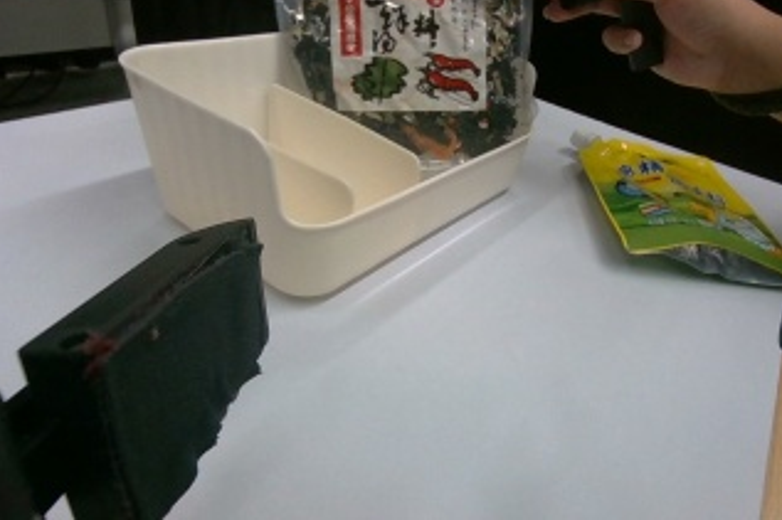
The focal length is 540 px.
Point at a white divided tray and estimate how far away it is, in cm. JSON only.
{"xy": [260, 156], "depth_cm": 21.9}
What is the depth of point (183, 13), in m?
1.895
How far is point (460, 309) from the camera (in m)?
0.287
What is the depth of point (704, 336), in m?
0.305
